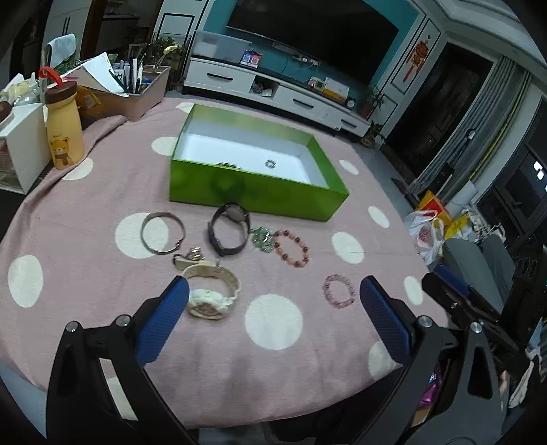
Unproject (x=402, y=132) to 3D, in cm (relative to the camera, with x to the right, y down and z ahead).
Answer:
(193.0, -126.6, 252.7)

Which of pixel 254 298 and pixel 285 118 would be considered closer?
pixel 254 298

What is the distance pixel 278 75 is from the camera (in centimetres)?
170.3

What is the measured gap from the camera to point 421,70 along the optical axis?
1746mm

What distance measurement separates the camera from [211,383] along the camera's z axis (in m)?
0.151

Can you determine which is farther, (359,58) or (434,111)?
(434,111)

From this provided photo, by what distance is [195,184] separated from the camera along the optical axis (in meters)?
0.262

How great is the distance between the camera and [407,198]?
1.951 meters

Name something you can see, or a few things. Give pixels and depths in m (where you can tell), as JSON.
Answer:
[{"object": "red bead bracelet", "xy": [291, 248]}, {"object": "pale purple bead bracelet", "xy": [339, 290]}, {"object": "white box", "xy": [21, 147]}, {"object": "yellow bear bottle", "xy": [64, 130]}, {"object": "small ring", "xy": [270, 163]}, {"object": "pen holder", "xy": [137, 92], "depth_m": 0.339}]

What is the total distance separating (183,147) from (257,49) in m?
1.969

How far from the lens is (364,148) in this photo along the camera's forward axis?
247.6 centimetres

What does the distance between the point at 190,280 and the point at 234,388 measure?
5.09 inches

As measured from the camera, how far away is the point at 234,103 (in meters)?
1.753

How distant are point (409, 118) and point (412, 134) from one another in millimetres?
266

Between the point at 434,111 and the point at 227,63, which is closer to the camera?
the point at 227,63

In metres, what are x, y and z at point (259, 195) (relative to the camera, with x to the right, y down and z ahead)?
(-0.019, -0.030, 0.300)

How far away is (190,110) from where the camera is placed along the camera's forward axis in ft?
1.068

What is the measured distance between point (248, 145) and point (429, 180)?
2.335 metres
